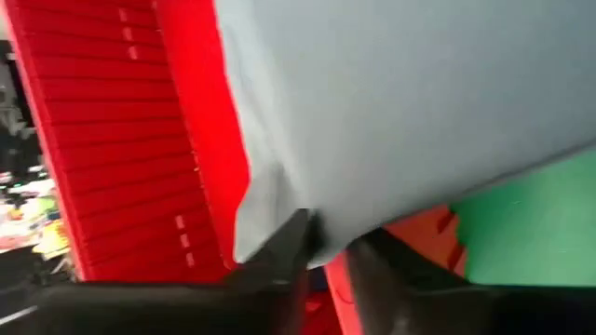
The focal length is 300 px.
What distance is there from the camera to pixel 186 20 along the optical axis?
46.6 cm

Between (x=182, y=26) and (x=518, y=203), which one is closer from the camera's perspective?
(x=518, y=203)

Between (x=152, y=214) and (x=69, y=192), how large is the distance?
0.11m

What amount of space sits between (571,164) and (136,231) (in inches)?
19.92

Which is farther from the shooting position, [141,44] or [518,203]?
[141,44]

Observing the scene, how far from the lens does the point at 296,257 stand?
7.2 cm

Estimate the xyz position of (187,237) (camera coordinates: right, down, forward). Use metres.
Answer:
(-0.186, 0.110, 0.494)

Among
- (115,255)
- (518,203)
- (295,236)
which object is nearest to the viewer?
(295,236)

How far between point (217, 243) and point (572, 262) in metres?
0.47

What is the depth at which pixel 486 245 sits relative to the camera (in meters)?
0.27

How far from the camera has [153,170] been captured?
47.3 cm

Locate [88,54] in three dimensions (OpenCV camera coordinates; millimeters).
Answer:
(-308, -169, 434)

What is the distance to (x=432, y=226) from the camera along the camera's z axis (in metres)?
0.23

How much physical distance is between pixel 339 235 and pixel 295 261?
30 mm

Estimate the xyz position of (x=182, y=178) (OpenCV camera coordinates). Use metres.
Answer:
(-0.196, 0.013, 0.502)

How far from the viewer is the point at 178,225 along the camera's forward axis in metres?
0.49

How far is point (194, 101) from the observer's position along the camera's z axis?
0.49 meters

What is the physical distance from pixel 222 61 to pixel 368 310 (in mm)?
413

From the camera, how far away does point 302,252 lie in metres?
0.08

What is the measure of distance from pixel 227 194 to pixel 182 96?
0.19 meters

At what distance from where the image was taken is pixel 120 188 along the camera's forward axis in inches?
17.34

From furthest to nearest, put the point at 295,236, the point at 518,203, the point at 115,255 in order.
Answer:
1. the point at 115,255
2. the point at 518,203
3. the point at 295,236
